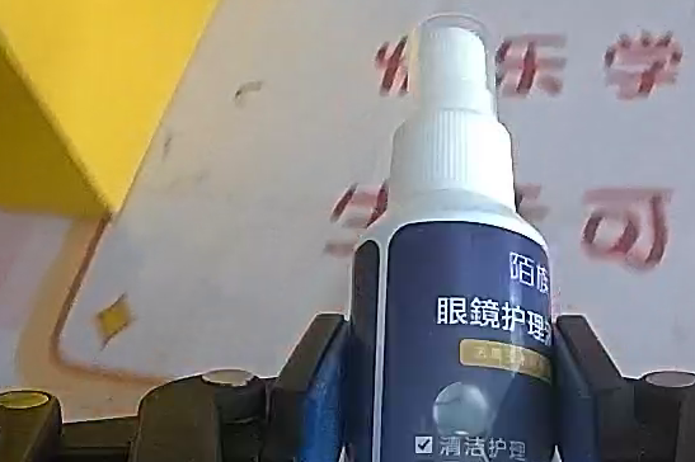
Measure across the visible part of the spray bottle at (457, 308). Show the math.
Real size ~ 2.7 cm
Endpoints: (351, 308), (549, 308)
Size in pixels = 549 - 351 = 198 px
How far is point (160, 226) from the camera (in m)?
0.287
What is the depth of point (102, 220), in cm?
29.2
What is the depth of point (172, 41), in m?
0.324
